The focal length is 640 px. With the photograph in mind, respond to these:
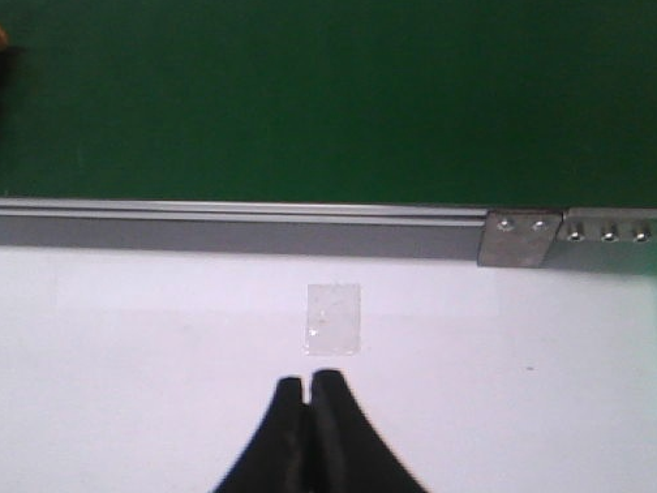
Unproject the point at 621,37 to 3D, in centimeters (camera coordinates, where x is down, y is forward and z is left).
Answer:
(-10.5, 32.7, -14.7)

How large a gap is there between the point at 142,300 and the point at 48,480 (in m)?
0.107

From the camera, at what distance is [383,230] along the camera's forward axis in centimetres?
36.8

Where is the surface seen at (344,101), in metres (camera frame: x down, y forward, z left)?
(-0.075, 0.332, -0.008)

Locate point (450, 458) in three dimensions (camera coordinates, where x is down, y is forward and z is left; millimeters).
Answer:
(106, 321, -61)

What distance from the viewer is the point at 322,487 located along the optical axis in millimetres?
89

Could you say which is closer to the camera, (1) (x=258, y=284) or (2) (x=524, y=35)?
(2) (x=524, y=35)

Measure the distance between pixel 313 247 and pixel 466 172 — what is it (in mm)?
107

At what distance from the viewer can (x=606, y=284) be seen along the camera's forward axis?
1.141ft

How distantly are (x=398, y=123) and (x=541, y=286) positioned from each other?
0.120 meters

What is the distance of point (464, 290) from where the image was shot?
356 millimetres

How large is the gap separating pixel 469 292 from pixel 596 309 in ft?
0.214

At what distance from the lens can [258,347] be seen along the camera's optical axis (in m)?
0.356

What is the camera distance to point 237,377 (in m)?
0.350

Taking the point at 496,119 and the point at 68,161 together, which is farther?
the point at 68,161

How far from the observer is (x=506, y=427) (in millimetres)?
324

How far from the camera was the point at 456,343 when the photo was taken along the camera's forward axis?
1.129ft

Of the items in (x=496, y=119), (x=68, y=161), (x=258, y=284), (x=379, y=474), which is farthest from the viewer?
(x=258, y=284)

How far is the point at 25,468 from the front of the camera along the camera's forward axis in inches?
13.51

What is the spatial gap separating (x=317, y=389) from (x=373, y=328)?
0.815 ft

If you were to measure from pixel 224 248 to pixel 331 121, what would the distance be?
0.106 m

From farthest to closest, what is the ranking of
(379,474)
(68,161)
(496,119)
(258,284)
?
(258,284), (68,161), (496,119), (379,474)

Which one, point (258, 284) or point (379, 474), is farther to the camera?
point (258, 284)
